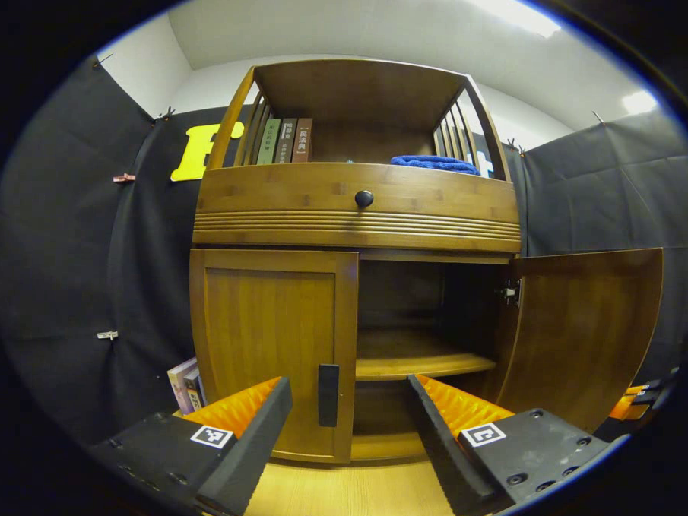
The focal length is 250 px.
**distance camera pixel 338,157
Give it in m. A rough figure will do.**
0.75

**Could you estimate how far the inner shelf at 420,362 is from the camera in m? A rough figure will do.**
0.40

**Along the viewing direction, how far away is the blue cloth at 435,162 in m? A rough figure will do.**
0.44

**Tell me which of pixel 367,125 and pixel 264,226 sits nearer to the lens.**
pixel 264,226

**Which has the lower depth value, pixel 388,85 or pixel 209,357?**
pixel 209,357

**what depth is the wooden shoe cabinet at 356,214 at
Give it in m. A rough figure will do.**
0.35

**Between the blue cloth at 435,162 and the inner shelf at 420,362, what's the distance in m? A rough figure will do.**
0.45

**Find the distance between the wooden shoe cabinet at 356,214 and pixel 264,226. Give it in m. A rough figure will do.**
0.14

